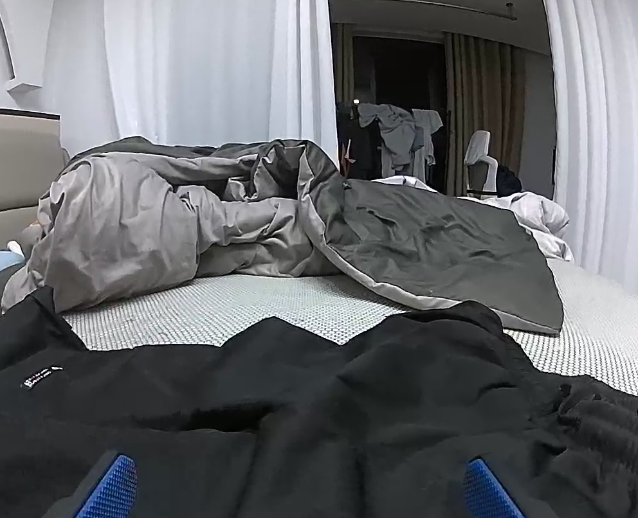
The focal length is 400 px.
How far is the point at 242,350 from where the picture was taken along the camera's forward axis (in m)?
0.467

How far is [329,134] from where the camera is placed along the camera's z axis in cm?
226.3

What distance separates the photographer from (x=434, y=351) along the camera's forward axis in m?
0.385

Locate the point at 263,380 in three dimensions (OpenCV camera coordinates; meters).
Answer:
(-0.057, 0.124, 0.394)

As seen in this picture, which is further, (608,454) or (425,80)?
(425,80)

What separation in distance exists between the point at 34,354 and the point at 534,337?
29.27 inches

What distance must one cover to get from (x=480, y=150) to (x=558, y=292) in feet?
7.038

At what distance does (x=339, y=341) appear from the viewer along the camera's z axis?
1.740 ft

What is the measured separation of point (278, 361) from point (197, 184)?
72.2 cm

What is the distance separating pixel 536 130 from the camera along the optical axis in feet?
12.020

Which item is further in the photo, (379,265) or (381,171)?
(381,171)

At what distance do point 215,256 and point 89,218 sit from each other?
35.9 cm

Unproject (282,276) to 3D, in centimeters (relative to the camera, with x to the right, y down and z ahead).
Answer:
(-9.0, 4.3, 97.0)

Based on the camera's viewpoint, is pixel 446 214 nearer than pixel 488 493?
No

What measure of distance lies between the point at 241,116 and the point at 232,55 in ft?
1.387

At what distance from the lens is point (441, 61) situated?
4.022m

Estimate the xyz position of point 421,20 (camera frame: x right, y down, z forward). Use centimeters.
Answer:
(109.2, -262.7, 361.1)

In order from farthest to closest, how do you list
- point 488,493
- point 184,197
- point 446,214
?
point 446,214 > point 184,197 > point 488,493

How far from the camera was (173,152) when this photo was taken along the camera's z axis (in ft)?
3.464

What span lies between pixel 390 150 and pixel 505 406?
3.605m

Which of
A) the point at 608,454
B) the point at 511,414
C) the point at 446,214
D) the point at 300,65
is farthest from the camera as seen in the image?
the point at 300,65

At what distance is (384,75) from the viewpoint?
402.5 centimetres

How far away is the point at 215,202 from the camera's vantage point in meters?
0.933
